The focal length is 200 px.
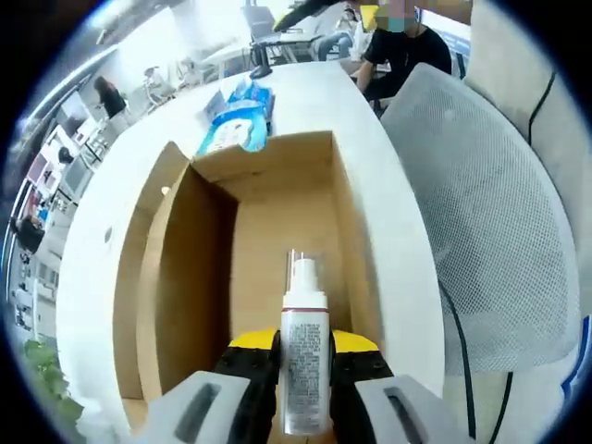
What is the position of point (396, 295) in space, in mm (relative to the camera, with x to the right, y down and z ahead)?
(96, 58, 184)

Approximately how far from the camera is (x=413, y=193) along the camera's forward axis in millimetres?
230

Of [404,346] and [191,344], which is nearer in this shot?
[191,344]

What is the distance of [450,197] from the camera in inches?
8.40

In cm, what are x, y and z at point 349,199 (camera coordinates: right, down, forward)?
(3.2, -3.1, 14.0)

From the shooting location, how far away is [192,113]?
409mm

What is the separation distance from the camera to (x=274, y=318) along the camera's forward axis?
0.18 meters

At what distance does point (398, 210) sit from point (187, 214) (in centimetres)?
23.9

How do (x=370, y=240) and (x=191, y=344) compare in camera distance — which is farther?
(x=370, y=240)

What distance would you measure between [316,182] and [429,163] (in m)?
0.19

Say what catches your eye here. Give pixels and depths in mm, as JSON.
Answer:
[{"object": "spray bottle", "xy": [303, 370], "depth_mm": 84}]

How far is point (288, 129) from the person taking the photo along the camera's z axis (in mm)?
304

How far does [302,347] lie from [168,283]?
12.1cm

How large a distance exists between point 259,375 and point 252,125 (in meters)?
0.32

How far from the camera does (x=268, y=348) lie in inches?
3.25

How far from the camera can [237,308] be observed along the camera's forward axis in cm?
19.2

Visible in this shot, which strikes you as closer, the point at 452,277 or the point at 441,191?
the point at 452,277

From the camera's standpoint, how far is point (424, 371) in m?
0.14
